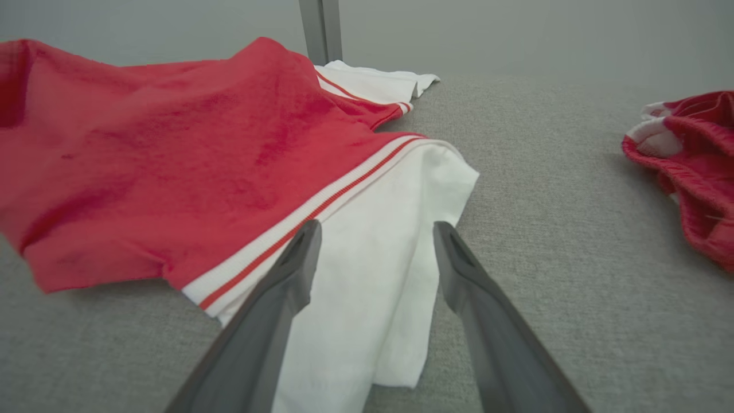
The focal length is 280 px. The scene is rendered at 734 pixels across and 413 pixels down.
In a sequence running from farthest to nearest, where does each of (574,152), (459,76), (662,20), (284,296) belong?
(662,20) > (459,76) > (574,152) > (284,296)

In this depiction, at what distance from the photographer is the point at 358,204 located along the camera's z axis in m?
0.13

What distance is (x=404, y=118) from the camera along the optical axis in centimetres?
22.8

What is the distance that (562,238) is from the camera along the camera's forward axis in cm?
14.6

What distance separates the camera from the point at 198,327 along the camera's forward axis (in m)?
0.12

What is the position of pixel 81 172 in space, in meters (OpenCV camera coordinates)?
(-0.137, -0.015, 0.132)

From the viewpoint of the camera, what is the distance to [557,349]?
0.11 m

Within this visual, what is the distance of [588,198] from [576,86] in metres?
0.18

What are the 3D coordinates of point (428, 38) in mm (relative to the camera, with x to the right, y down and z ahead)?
(124, -324, 553)

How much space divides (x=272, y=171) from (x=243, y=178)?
0.046 ft

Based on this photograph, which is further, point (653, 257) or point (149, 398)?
point (653, 257)

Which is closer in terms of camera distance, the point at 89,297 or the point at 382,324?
the point at 382,324

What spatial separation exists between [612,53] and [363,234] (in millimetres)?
698

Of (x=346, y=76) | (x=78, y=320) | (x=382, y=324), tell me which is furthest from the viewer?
(x=346, y=76)

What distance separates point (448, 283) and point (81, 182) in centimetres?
17.1

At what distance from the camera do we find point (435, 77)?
0.29 meters

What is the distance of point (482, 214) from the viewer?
157mm

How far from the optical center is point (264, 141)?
0.15m

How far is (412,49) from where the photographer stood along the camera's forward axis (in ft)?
1.87

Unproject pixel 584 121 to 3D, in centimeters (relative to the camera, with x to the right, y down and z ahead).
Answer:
(18.0, -6.8, 22.9)

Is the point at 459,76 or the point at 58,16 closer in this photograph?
the point at 459,76

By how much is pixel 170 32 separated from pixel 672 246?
2.780ft
